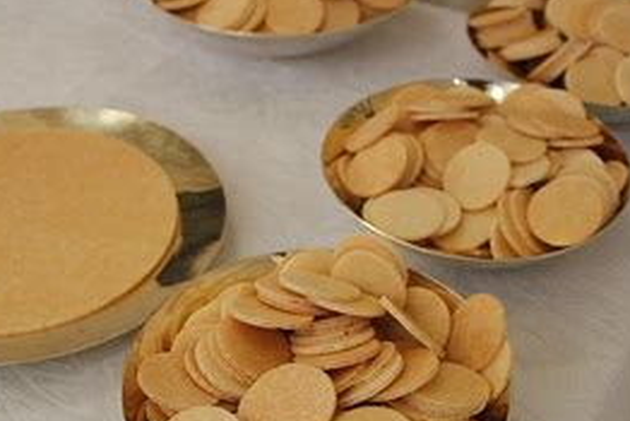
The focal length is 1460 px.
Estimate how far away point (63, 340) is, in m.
0.57
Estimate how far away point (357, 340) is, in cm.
51.3
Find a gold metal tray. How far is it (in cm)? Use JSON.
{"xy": [44, 340], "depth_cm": 57.1}
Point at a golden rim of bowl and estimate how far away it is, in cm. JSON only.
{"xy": [215, 287], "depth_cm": 57.0}
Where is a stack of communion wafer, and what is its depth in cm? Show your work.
Position in the image: (323, 390)
Edges: (131, 414), (506, 371)
Apparent span = √((506 - 131)² + (414 - 371)²) = 377 px
True span ≈ 13.2 cm
Distance from the camera = focal length × true span / apparent span = 1460 × 13.2 / 377 = 51.1 cm
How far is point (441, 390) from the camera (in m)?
0.51
